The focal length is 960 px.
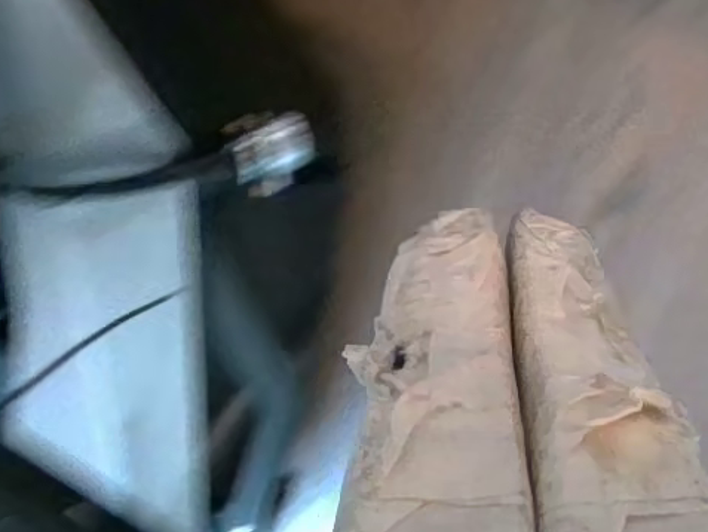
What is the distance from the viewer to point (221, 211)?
0.447m

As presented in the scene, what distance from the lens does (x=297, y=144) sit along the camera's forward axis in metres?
0.429

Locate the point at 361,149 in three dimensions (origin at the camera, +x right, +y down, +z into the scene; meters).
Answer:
(0.006, -0.080, 0.669)

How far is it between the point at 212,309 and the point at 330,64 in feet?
0.786

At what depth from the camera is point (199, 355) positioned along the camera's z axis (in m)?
0.483

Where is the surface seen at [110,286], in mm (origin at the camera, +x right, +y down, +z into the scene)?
(-115, 10, 464)

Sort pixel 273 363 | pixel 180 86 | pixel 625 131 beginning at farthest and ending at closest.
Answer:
1. pixel 625 131
2. pixel 273 363
3. pixel 180 86

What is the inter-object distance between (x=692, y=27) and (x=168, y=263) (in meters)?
0.321

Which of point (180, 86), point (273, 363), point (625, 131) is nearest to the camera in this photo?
point (180, 86)

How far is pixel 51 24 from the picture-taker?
396 mm

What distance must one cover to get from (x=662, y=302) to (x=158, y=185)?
372 millimetres

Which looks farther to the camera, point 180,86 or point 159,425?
point 159,425

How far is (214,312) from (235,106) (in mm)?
101

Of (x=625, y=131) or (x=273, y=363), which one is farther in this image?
(x=625, y=131)

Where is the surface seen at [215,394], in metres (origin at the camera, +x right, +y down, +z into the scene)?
(-0.070, 0.066, 0.498)

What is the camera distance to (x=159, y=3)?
414 millimetres

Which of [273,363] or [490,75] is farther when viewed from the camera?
[490,75]

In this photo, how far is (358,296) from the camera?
752mm

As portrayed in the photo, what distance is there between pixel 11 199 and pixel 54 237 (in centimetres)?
2.5

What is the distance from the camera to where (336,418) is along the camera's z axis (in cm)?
79.4

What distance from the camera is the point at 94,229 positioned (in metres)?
0.446

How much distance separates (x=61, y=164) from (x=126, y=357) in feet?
0.351

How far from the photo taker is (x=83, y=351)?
0.490 metres
